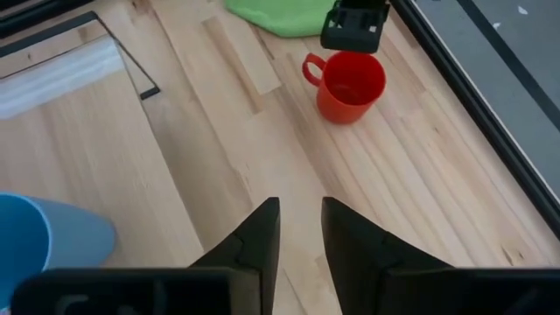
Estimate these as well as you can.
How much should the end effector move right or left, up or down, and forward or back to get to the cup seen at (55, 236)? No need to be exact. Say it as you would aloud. left sixteen centimetres, down six centimetres, forward seven centimetres
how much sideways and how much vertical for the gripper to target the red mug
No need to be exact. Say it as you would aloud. right ten centimetres, up one centimetre
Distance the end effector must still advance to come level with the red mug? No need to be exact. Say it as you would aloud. thirty-seven centimetres
